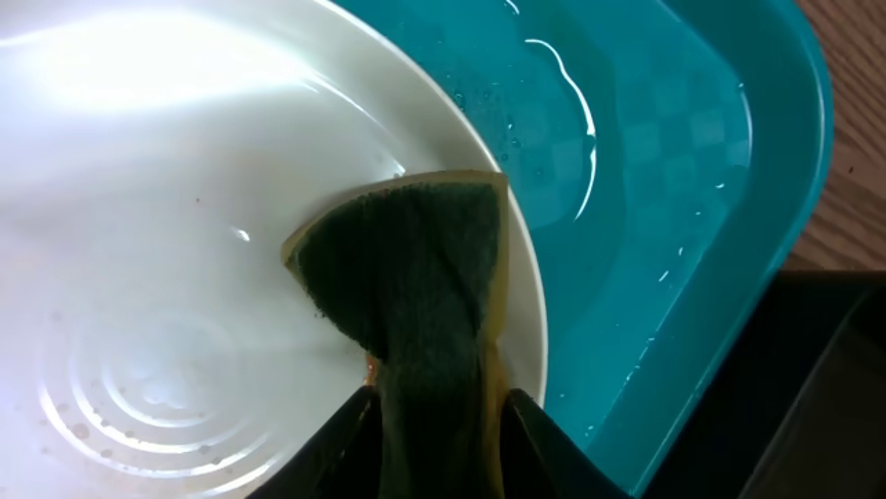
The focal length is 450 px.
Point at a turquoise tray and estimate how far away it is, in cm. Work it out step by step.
Position in the image: (644, 104)
Edges: (530, 227), (826, 76)
Span in pixels = sqrt((826 - 530)**2 + (227 - 76)**2) = 332 px
Physical span ~ 10.1 cm
Depth = focal length * physical span / span in pixels = 450 * 10.1 / 332 = 13.7 cm
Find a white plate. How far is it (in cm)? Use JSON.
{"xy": [201, 115], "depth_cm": 11.1}
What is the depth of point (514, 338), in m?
0.14
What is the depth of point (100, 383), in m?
0.11
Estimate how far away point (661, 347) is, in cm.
14.8
